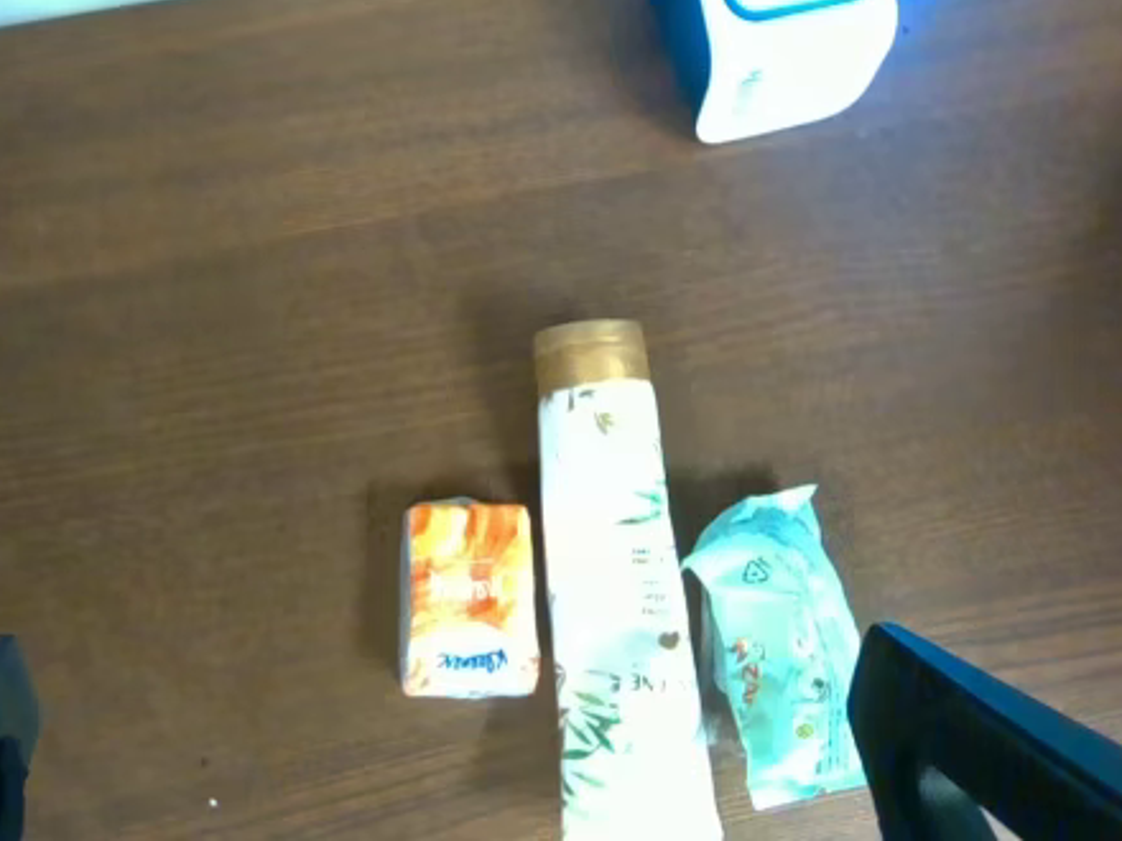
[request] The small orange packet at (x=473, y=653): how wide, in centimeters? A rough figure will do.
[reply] 5 cm
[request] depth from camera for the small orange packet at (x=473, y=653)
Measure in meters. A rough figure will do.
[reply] 0.33 m
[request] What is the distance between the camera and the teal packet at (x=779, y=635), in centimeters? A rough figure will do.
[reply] 31 cm
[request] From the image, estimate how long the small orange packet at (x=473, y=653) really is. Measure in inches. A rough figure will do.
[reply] 3 in
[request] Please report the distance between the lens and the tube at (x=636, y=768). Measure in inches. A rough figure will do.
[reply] 12 in
